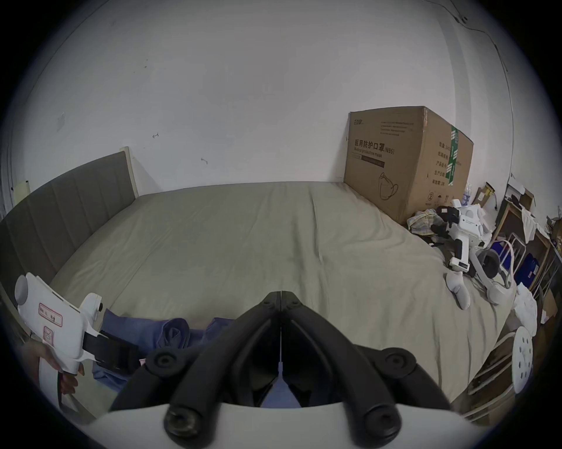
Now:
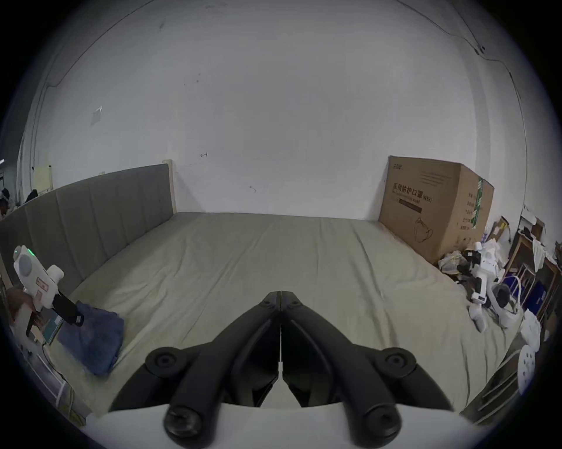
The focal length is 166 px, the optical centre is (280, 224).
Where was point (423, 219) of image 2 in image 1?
[387, 174]
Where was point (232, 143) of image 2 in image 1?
[180, 119]
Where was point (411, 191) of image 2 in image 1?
[373, 145]
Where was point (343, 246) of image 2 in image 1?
[290, 207]
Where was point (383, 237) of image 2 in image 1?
[343, 197]
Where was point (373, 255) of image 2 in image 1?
[324, 215]
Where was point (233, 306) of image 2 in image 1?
[156, 272]
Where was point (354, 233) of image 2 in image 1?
[309, 194]
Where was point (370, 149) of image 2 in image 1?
[326, 107]
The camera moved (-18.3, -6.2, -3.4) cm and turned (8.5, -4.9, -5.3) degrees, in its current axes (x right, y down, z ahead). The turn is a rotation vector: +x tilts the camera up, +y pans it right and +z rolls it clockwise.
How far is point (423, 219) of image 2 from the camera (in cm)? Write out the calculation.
Same point in image 1: (387, 174)
Lens distortion: too large to triangulate
Depth ≈ 65.6 cm
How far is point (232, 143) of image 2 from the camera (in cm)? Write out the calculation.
Same point in image 1: (180, 119)
Lens distortion: too large to triangulate
Depth ≈ 92.5 cm
